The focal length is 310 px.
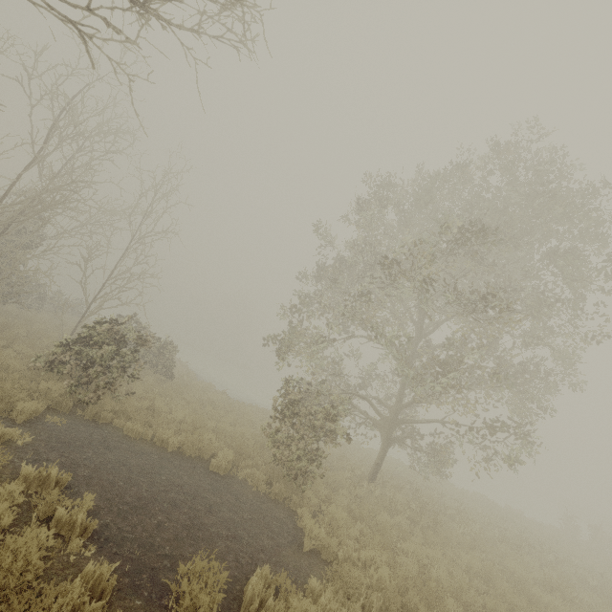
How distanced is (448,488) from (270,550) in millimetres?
17036

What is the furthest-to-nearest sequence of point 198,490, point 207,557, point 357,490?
point 357,490 > point 198,490 > point 207,557

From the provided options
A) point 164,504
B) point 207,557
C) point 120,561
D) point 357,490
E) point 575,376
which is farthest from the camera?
point 575,376

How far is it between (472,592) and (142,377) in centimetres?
1452

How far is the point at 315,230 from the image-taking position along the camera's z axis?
13453 millimetres

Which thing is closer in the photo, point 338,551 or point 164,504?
point 164,504

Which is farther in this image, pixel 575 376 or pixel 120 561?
pixel 575 376

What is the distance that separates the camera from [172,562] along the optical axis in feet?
15.7

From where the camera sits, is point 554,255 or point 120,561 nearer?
point 120,561

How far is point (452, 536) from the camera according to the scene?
389 inches

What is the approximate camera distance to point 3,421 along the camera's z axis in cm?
675

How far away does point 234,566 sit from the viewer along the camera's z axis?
5262 mm

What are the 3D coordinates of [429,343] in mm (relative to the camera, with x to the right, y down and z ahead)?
(5798, 1769, 14328)

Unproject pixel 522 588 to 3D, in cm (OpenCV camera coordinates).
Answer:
(611, 797, 863)

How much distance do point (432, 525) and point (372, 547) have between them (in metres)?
4.42

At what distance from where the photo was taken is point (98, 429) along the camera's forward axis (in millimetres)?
8273

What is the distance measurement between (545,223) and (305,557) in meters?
13.0

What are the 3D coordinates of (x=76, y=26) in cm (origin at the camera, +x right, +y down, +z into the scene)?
(-246, -299, 328)

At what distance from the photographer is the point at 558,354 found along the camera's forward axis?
11984 millimetres

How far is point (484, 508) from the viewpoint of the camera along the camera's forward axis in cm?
1738
